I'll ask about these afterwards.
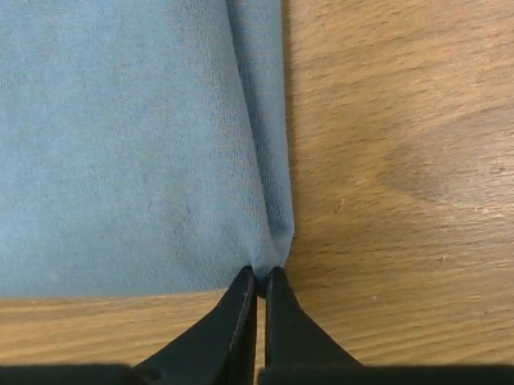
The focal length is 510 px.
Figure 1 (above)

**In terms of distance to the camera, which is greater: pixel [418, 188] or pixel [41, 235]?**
pixel [41, 235]

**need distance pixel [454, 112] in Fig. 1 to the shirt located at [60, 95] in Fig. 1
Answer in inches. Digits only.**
4.0

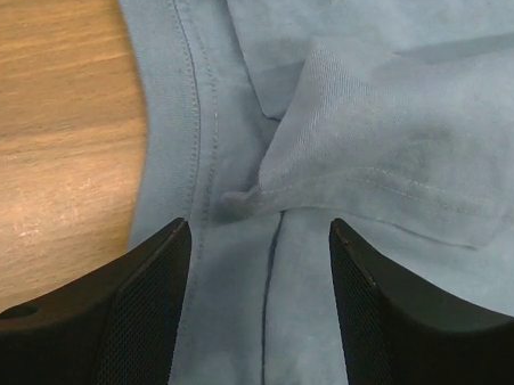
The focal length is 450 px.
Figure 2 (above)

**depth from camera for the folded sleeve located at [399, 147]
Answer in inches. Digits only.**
6.1

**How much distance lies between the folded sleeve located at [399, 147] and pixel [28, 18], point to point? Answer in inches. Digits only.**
5.8

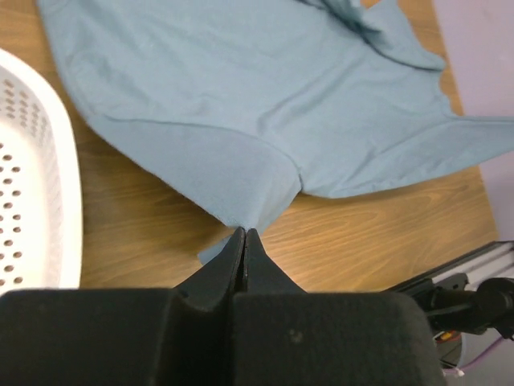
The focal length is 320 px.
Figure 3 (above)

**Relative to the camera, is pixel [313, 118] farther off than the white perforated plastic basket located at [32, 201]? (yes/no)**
yes

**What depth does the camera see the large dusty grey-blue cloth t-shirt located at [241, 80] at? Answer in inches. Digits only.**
16.1

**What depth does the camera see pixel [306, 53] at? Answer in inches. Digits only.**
18.7

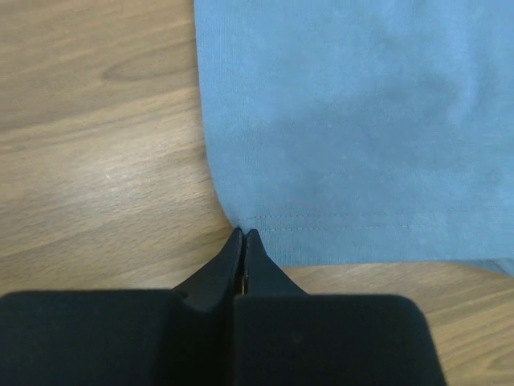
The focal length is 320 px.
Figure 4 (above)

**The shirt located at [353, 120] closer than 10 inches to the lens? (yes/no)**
yes

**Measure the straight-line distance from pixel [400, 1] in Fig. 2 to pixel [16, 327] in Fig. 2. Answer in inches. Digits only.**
7.4

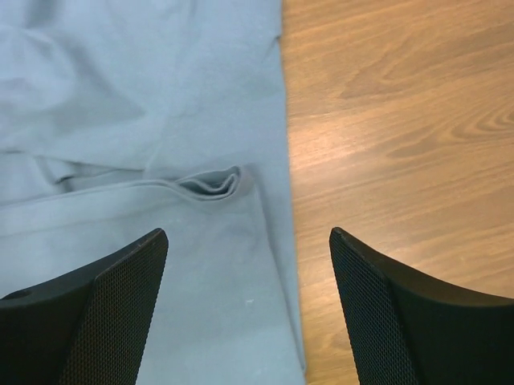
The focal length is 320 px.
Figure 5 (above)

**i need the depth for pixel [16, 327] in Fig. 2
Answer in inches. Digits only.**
2.6

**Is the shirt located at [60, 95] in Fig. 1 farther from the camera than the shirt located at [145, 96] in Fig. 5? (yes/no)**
no

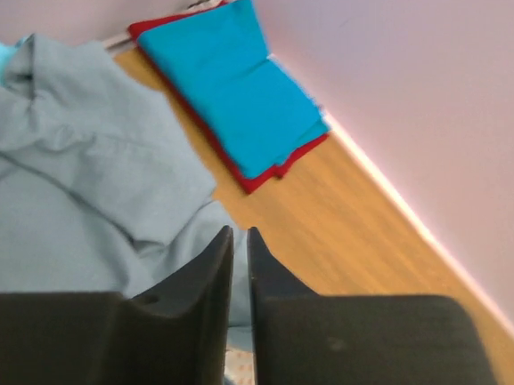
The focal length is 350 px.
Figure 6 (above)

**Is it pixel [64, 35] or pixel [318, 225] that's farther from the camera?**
pixel [318, 225]

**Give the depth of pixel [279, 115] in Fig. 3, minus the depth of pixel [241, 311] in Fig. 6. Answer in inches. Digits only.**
4.9

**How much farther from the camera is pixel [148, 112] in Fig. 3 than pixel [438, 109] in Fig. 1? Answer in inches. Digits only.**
8.2

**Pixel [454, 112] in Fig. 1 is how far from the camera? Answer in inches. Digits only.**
4.9

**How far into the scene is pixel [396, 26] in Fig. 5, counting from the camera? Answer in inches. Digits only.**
10.2

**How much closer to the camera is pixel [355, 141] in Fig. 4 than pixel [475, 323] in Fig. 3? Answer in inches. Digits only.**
10.9

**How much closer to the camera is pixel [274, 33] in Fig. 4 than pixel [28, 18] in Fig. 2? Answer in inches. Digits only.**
0.9

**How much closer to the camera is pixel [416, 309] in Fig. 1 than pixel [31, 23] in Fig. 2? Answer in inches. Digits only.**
1.0

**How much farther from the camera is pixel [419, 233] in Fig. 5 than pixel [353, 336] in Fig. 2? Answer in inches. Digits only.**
6.3

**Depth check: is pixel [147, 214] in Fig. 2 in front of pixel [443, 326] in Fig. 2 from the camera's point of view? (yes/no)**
no

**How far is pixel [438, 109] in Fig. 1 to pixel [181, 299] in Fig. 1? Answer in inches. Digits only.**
3.8

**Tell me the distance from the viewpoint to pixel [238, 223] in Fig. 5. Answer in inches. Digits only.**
10.4

